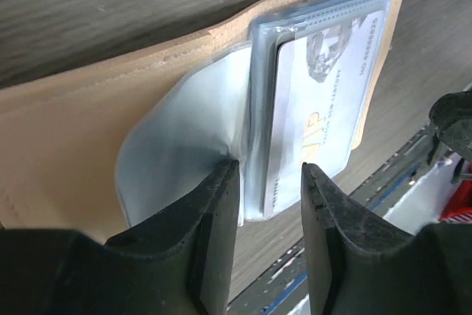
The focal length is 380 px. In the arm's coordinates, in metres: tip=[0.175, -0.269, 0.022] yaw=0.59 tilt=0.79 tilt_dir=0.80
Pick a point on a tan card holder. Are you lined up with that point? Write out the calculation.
Tan card holder: at (34, 134)
Spot straight below the gripper: (267, 165)
Gap right in the image ≈ -0.063 m
Gap up in the image ≈ 0.054 m
Image right, in the arm's axes = (cos(yaw), sin(yaw)) = (cos(0.59), sin(0.59)) = (0.831, 0.556)
Image up, in the arm's axes = (-sin(yaw), cos(yaw)) = (-0.556, 0.831)
Move = gap right × image right + gap up × image up = -0.063 × (0.831, 0.556) + 0.054 × (-0.556, 0.831) = (-0.082, 0.010) m
Goal = tip + move = (0.175, -0.269) + (-0.082, 0.010) = (0.093, -0.259) m
Length of the move = √((-0.082)² + 0.010²) = 0.083 m
Lined up (within 0.02 m)? 0.083 ≥ 0.02, so no
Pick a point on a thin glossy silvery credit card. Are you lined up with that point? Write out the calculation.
Thin glossy silvery credit card: at (327, 59)
Spot straight below the gripper: (267, 165)
Gap right in the image ≈ 0.029 m
Gap up in the image ≈ 0.036 m
Image right, in the arm's axes = (cos(yaw), sin(yaw)) = (cos(0.59), sin(0.59)) = (0.831, 0.556)
Image up, in the arm's axes = (-sin(yaw), cos(yaw)) = (-0.556, 0.831)
Move = gap right × image right + gap up × image up = 0.029 × (0.831, 0.556) + 0.036 × (-0.556, 0.831) = (0.004, 0.046) m
Goal = tip + move = (0.175, -0.269) + (0.004, 0.046) = (0.179, -0.223) m
Length of the move = √(0.004² + 0.046²) = 0.046 m
Lined up (within 0.02 m)? 0.046 ≥ 0.02, so no
